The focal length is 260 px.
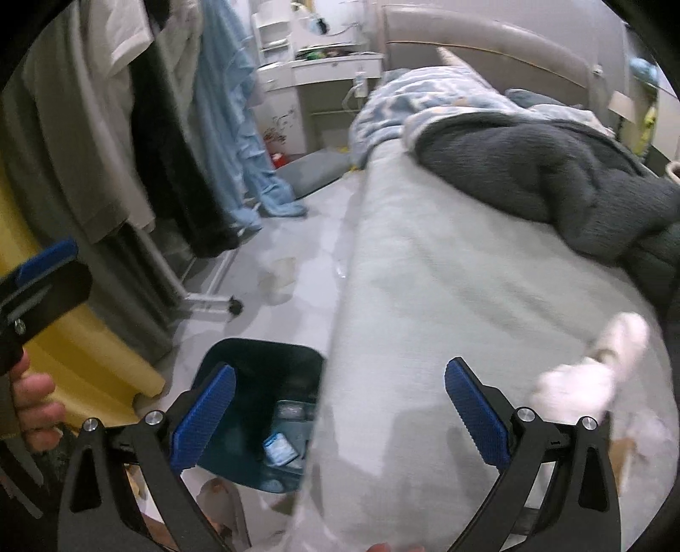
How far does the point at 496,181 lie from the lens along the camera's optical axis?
0.270m

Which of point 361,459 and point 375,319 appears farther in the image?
point 375,319

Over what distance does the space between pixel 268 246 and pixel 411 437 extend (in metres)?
0.959

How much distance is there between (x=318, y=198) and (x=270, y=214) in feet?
0.814

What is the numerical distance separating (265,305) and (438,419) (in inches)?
28.53

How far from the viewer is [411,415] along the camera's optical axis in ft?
0.524

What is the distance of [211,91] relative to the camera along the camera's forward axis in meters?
0.630

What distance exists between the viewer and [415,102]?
1.645 feet

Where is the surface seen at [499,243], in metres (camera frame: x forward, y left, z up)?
(0.254, -0.181, 0.048)

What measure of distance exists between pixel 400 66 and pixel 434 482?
1619 mm

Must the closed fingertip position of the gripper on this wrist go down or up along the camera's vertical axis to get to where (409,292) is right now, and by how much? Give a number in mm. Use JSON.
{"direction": "up", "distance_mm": 31}

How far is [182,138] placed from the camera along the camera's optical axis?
365 millimetres

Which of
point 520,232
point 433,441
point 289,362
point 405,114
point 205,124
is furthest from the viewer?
point 205,124

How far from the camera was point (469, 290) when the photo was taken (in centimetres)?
22.0

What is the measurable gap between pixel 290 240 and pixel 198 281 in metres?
0.406

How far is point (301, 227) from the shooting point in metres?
1.064

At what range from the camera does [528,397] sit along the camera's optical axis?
0.138 meters

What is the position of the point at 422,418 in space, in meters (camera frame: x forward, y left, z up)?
(0.156, -0.056, -0.090)

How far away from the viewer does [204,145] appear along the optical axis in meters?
0.769

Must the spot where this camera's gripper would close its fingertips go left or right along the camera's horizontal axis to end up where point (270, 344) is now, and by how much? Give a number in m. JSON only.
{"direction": "left", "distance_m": 0.107}

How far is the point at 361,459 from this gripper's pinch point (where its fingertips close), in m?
0.083

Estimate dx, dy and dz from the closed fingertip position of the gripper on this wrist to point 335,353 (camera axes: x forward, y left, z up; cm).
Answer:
(11.2, 0.5, -2.7)

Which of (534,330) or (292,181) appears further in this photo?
(292,181)

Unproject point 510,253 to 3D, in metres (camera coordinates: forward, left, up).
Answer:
(0.242, -0.187, 0.036)

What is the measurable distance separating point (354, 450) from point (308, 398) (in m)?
0.443

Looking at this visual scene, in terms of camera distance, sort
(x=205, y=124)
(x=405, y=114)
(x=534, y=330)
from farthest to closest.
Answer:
(x=205, y=124) → (x=405, y=114) → (x=534, y=330)
